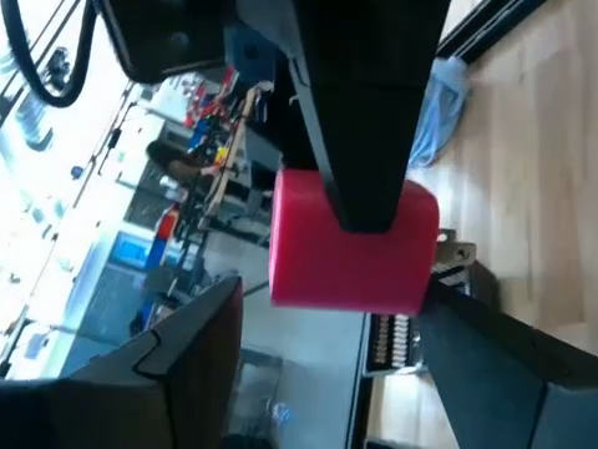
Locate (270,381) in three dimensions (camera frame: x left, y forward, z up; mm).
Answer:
(219, 3151, -1226)

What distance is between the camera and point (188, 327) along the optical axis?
75mm

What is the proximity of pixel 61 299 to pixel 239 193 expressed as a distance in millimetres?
1791

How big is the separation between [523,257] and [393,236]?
33.6cm

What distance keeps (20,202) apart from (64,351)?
1317mm

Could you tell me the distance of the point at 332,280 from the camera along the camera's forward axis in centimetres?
9.5

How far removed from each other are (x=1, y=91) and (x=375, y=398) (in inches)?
148.02

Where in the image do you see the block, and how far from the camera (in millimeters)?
(350, 255), 93 millimeters

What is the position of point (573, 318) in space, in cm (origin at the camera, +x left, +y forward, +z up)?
(-21.1, 30.6, -7.2)

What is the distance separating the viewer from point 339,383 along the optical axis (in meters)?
2.299

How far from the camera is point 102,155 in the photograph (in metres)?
3.732

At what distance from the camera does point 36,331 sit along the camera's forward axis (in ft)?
10.869

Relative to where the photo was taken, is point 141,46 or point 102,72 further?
point 102,72

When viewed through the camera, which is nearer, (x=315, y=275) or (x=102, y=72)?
(x=315, y=275)

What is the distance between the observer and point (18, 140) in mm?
3454

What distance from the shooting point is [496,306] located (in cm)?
37.1

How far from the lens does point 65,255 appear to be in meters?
3.539

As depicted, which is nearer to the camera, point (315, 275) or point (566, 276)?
point (315, 275)
